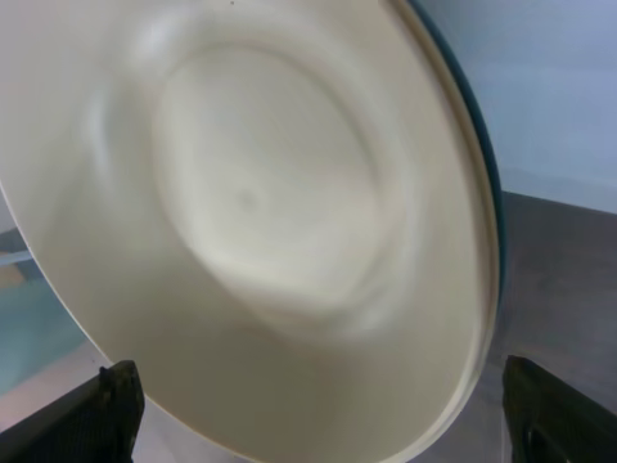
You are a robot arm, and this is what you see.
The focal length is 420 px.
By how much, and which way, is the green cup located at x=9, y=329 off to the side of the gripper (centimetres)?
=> Approximately 19.8 centimetres to the left.
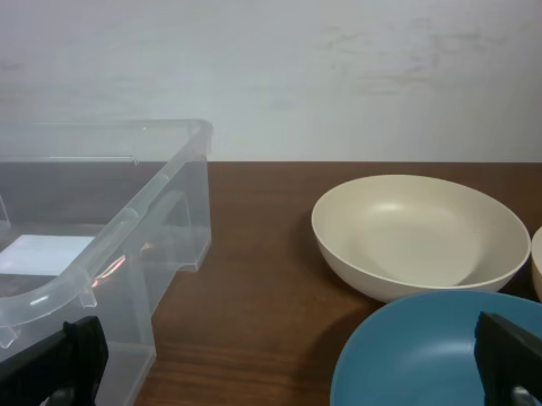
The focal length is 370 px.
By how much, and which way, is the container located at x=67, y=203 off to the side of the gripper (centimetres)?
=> Approximately 26.4 centimetres to the left.
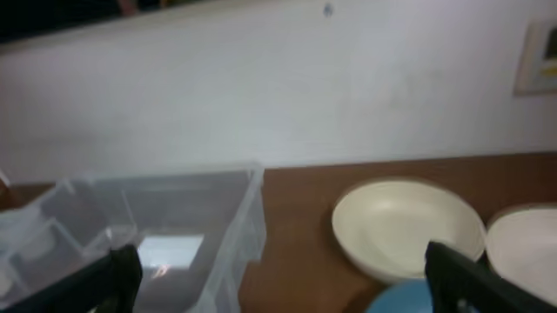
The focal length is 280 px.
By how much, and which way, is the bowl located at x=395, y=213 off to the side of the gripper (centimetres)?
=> Approximately 19.9 centimetres to the right.
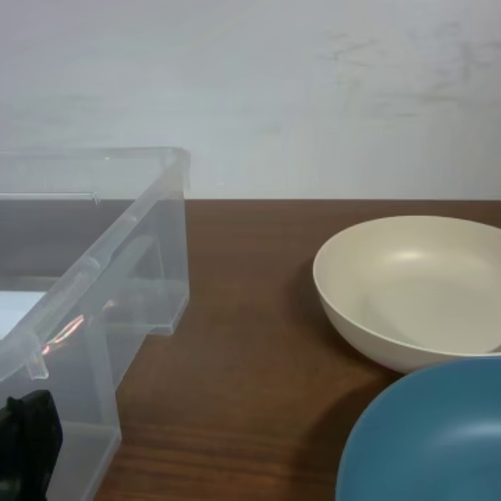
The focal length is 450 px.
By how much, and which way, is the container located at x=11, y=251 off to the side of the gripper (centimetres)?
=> Approximately 26.4 centimetres to the left.
